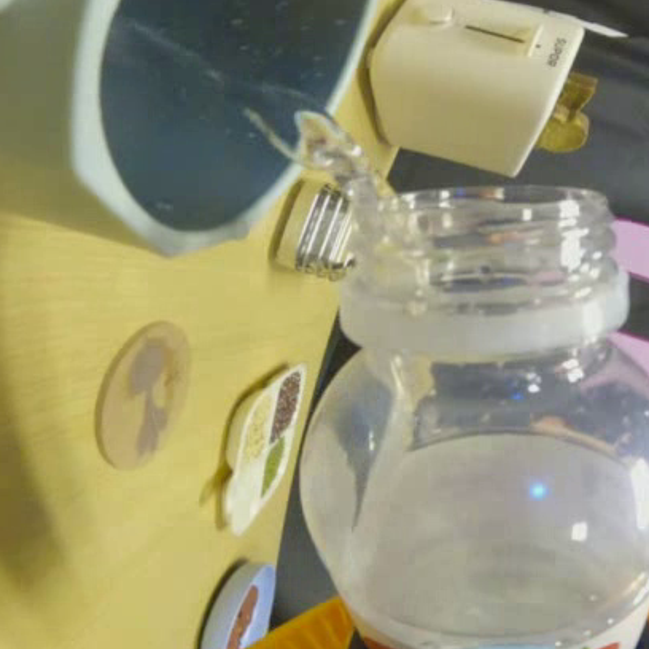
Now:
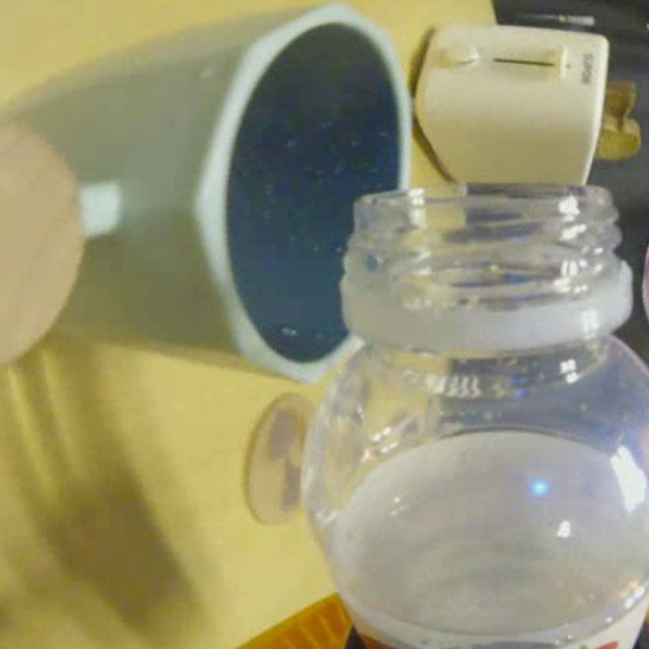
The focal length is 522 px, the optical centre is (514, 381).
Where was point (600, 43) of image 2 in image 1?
[577, 30]
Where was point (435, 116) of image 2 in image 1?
[387, 70]
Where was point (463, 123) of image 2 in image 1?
[414, 82]
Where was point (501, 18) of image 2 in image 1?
out of view
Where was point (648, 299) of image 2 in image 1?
hidden
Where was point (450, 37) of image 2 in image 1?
out of view
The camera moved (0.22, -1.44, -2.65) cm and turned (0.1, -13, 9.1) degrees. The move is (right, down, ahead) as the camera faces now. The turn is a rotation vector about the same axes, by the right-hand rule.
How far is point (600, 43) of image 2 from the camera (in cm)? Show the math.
Same point in image 1: (577, 30)
Lens distortion: too large to triangulate
Estimated depth ≈ 35.4 cm
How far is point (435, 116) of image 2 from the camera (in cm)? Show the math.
Same point in image 1: (387, 70)
Lens distortion: too large to triangulate
Estimated depth ≈ 37.8 cm
